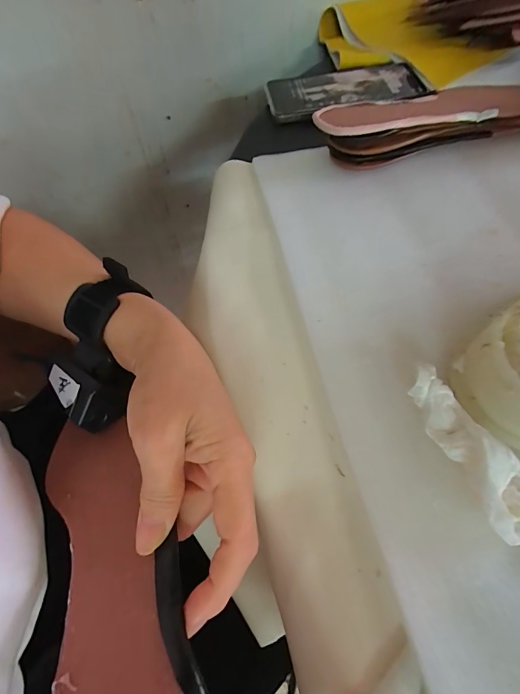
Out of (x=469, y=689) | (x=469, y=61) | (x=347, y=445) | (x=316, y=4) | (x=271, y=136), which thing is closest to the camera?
(x=469, y=689)

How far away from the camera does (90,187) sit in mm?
563

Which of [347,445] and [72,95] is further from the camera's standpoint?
[72,95]

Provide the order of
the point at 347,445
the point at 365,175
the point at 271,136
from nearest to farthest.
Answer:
1. the point at 347,445
2. the point at 365,175
3. the point at 271,136

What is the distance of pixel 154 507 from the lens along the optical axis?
163 millimetres

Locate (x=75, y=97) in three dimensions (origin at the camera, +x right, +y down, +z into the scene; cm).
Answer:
(-23.6, -31.8, 44.2)

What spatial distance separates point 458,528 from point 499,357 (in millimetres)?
89

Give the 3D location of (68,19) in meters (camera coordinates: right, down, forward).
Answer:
(-0.206, -0.351, 0.372)

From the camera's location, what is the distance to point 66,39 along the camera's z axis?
0.38 meters

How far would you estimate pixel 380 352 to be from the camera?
0.23m

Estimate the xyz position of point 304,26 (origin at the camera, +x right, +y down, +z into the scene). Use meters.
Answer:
(0.060, -0.426, 0.460)

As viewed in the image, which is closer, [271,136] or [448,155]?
[448,155]

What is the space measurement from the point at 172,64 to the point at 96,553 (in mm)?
541

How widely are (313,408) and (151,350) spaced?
105 mm

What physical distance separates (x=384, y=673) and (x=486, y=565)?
0.222 ft

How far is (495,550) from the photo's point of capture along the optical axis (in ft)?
0.55

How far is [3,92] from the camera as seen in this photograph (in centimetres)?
42.9

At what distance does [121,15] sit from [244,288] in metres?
0.38

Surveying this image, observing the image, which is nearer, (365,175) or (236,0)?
(365,175)

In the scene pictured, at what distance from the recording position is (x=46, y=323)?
0.26 metres

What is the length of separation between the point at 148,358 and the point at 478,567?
0.631ft

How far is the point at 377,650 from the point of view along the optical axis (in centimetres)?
15.8

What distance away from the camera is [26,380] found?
413mm
